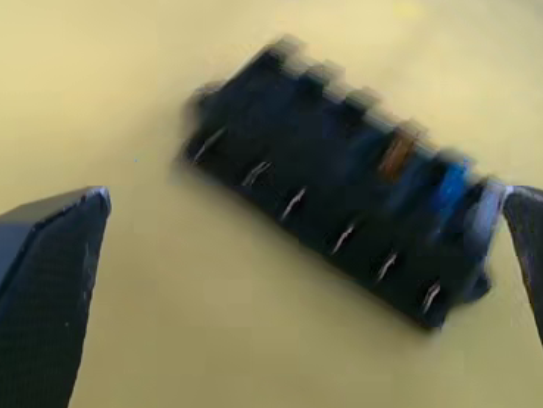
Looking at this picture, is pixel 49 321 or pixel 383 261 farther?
pixel 383 261

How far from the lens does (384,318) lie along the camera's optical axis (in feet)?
0.56

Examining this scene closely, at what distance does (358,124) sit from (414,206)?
0.104ft

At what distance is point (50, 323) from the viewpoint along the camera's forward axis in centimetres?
7.5

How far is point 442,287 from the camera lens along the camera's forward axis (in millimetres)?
167

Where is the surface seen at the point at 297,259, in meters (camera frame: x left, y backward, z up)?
(-0.008, -0.174, -0.016)

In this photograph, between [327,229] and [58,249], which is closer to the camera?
[58,249]

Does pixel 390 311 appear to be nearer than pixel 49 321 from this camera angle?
No

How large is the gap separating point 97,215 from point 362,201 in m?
0.10

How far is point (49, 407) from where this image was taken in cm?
7.6

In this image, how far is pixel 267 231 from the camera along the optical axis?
0.18 meters

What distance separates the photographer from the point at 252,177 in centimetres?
17.1

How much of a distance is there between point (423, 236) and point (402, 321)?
2.5cm

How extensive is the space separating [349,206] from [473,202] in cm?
4.2

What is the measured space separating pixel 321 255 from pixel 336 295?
1.2cm

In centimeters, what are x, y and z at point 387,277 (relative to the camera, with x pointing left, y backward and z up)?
(-3.3, -16.7, -2.1)

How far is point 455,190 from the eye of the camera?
7.22 inches

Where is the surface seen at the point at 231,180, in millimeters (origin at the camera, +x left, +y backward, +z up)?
(12, -170, 7)

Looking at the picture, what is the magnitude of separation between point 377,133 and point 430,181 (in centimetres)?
2.2

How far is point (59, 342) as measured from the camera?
0.257ft

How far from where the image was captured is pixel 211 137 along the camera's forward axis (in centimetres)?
17.2
